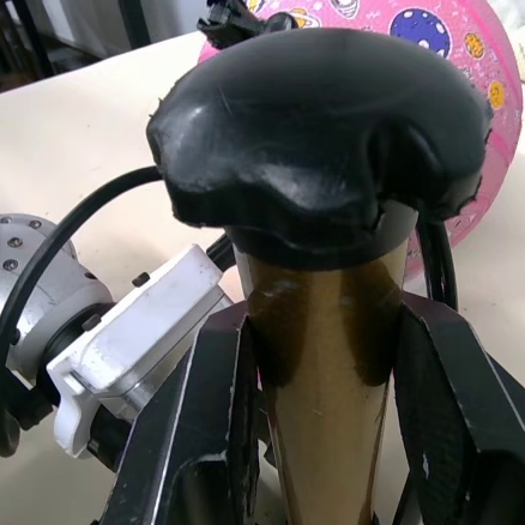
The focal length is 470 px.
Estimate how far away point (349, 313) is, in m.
0.07
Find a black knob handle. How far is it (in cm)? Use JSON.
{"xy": [290, 138], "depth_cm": 5.9}
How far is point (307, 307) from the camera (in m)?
0.07
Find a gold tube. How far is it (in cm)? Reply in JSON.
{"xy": [325, 324], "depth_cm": 7.6}
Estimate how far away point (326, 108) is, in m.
0.06
